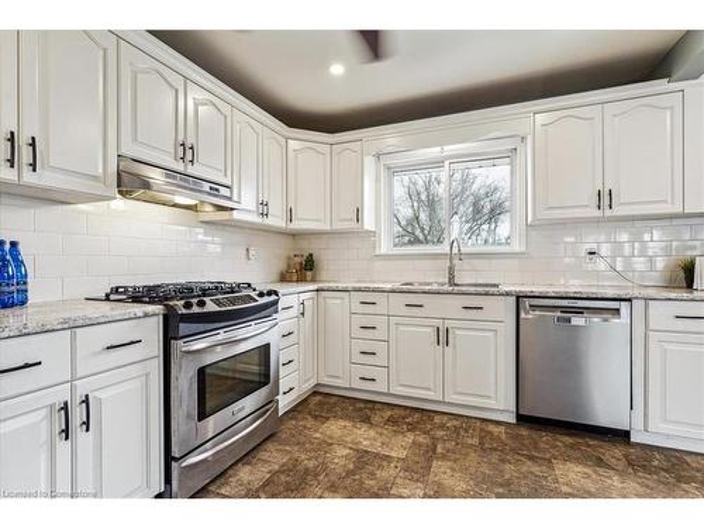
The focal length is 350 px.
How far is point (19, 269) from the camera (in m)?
1.540
